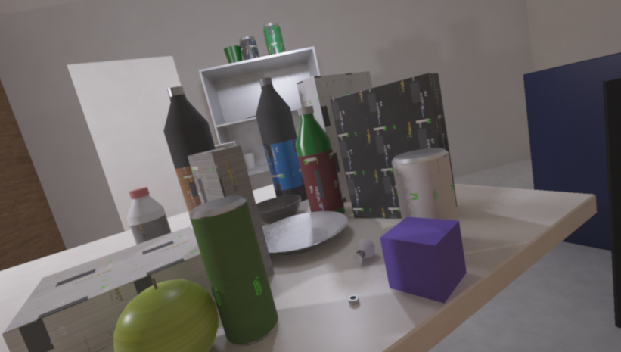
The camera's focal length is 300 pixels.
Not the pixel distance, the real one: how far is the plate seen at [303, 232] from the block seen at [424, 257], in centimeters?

28.0

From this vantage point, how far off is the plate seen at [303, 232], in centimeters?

53.4

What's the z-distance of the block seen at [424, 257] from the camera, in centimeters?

28.1

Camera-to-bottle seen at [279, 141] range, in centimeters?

72.5

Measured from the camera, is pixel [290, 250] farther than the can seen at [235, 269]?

Yes

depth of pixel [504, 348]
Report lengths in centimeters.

113.5

